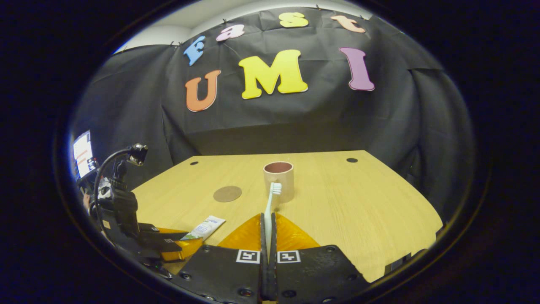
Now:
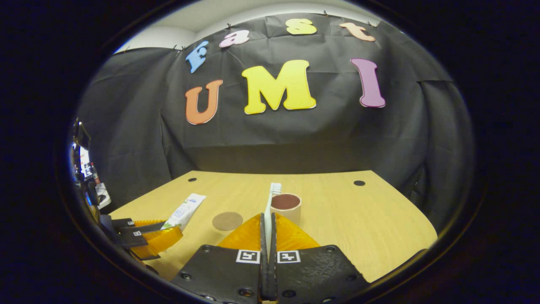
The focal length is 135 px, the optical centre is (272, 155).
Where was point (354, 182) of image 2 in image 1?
[347, 159]
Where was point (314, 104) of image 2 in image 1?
[305, 88]
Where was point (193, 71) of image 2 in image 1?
[191, 63]
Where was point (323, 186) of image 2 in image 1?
[316, 162]
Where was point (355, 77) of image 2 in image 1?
[344, 63]
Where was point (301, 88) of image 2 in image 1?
[294, 74]
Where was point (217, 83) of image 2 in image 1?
[215, 73]
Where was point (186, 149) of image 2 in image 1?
[187, 135]
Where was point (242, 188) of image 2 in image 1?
[241, 166]
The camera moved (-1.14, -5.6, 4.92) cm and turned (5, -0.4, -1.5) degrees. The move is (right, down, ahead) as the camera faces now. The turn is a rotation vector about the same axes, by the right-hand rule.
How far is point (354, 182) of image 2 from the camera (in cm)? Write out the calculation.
Same point in image 1: (347, 159)
Lens distortion: too large to triangulate
Depth ≈ 48.7 cm
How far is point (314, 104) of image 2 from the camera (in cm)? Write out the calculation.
Same point in image 1: (305, 88)
Lens distortion: too large to triangulate
Depth ≈ 56.3 cm
